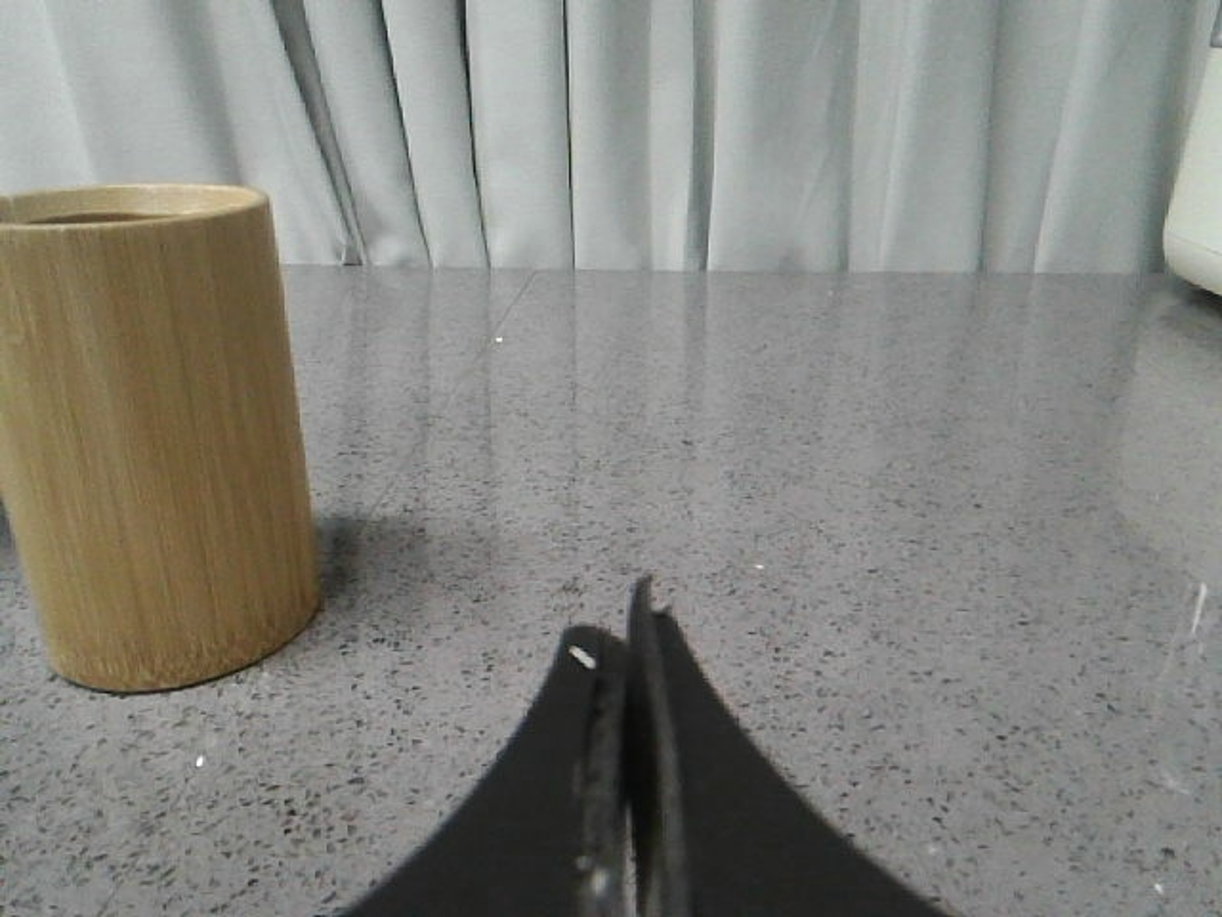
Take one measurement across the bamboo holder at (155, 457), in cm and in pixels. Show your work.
Actual size: about 15.1 cm
Edges: (116, 186), (180, 684)
Apparent size = sqrt((180 - 116)^2 + (684 - 186)^2) = 502 px
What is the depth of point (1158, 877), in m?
0.205
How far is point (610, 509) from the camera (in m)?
0.369
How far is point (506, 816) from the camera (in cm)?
7.3
